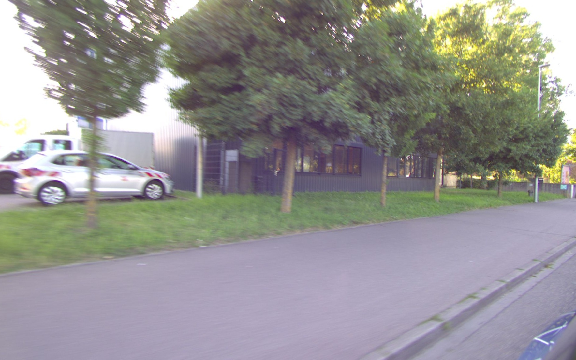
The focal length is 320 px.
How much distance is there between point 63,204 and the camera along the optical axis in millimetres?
7289

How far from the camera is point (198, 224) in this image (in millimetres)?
6809

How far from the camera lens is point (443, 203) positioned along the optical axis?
544 inches

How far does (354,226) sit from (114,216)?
18.5ft

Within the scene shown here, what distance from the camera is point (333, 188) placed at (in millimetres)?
18066

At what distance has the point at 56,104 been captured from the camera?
514 cm

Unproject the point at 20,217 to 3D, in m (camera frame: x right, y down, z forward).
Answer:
(-5.15, 0.69, 6.17)

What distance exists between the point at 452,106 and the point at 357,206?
5708 millimetres

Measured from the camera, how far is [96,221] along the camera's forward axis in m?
5.75

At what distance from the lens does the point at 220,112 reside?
6.68 m

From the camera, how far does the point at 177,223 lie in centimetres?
646

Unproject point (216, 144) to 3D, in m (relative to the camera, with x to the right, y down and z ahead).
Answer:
(-2.89, -1.37, 13.09)

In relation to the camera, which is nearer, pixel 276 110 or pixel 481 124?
pixel 276 110

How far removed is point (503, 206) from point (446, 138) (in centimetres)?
484

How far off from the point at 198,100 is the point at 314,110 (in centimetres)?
303

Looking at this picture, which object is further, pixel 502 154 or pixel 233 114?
pixel 502 154

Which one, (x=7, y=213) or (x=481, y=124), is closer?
(x=7, y=213)

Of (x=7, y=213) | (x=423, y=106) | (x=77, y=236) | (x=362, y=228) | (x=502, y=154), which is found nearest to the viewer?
(x=77, y=236)

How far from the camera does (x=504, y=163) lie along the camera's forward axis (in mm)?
18838

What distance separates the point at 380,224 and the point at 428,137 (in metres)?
6.39

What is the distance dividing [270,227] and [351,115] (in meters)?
2.92

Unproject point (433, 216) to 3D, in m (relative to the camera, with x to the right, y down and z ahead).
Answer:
(4.92, 1.20, 11.02)

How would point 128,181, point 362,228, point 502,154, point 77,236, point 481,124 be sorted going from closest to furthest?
point 77,236, point 362,228, point 128,181, point 481,124, point 502,154
